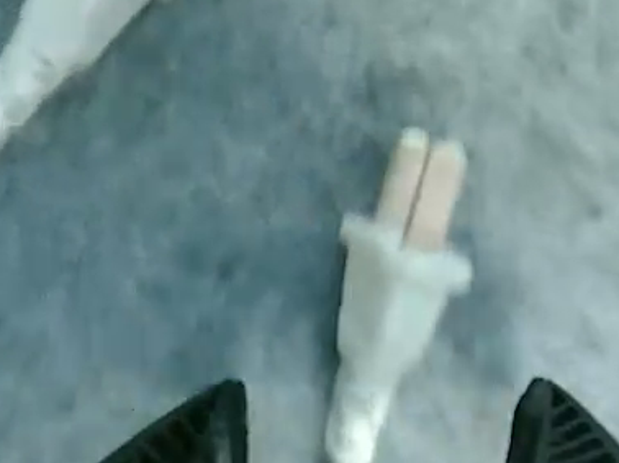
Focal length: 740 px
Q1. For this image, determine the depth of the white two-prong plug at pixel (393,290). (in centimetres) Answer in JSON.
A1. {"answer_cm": 12.3}

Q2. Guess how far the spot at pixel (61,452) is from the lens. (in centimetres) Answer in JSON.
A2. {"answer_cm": 13.8}

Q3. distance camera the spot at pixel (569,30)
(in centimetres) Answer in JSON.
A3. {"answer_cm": 13.6}

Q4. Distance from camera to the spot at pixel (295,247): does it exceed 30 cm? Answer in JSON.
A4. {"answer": false}

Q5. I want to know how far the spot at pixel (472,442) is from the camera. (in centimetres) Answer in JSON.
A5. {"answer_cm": 14.1}

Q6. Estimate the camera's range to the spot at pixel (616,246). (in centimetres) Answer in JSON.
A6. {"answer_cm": 14.0}

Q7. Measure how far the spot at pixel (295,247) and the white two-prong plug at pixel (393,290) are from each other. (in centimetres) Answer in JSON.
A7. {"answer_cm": 2.3}

